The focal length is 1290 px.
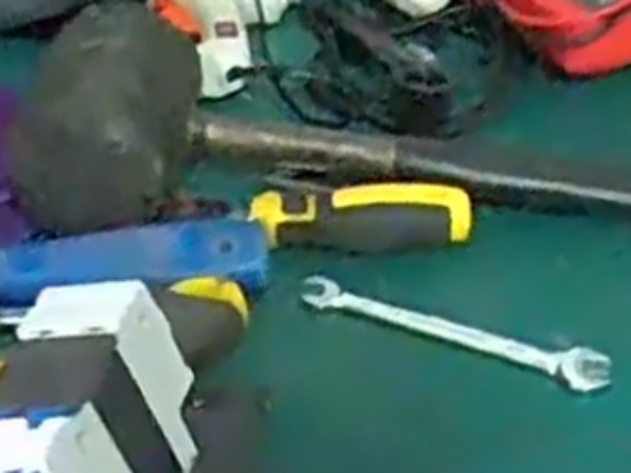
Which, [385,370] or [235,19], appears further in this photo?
[235,19]

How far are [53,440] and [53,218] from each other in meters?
0.164

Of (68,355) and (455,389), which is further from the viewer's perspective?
(455,389)

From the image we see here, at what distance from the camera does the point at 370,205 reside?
0.512 metres

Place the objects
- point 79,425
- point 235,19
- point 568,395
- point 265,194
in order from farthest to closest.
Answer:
point 235,19 → point 265,194 → point 568,395 → point 79,425

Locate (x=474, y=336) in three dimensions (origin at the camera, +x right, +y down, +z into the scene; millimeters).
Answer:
(59, 38, 480)

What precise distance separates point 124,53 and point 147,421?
0.577 feet

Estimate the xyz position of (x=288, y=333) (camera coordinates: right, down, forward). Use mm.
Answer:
(-10, 36, 482)

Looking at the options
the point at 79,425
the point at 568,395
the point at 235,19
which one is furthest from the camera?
the point at 235,19

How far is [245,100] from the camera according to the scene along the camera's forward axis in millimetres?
603

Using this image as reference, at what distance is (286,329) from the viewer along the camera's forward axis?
1.580ft

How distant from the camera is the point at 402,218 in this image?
1.677 feet

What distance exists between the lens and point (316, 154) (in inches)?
20.51

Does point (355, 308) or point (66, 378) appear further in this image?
point (355, 308)

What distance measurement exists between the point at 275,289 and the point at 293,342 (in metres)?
0.022

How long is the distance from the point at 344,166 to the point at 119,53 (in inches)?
3.95

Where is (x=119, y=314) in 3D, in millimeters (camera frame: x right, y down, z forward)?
(-58, 23, 379)

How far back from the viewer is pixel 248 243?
0.497m

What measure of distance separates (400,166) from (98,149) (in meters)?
0.124

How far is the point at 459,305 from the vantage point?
1.643 feet

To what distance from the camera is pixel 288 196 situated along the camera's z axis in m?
0.516

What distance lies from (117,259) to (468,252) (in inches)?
5.41

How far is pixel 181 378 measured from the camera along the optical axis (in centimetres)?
40.2
